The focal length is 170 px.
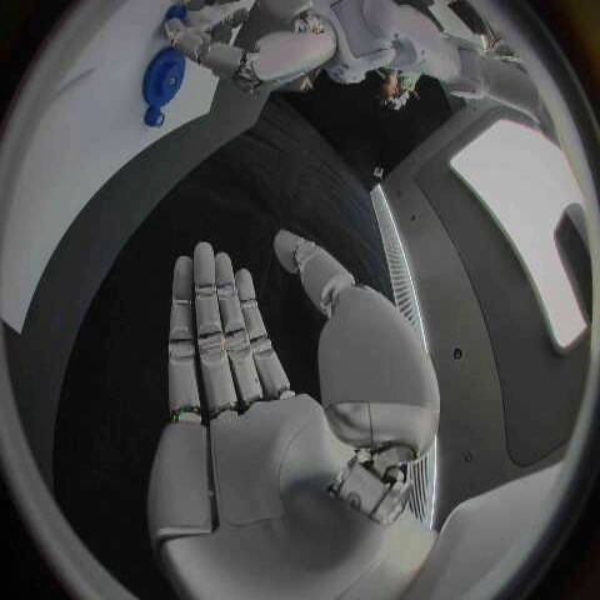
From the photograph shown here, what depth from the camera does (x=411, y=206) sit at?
6.497ft

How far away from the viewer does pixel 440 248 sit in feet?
4.80

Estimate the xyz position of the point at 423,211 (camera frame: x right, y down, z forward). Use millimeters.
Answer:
(1732, -951, 1776)

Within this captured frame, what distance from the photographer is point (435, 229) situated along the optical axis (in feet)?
5.12

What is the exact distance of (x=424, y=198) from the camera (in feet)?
5.86

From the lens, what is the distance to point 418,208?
186.8cm

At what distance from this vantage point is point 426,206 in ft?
5.68

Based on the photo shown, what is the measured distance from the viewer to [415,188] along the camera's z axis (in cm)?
196.4

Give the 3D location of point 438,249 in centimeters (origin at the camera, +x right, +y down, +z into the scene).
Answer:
(164.4, -46.1, 149.2)

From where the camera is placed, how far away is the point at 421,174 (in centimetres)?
188.8

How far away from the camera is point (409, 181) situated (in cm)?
210.3
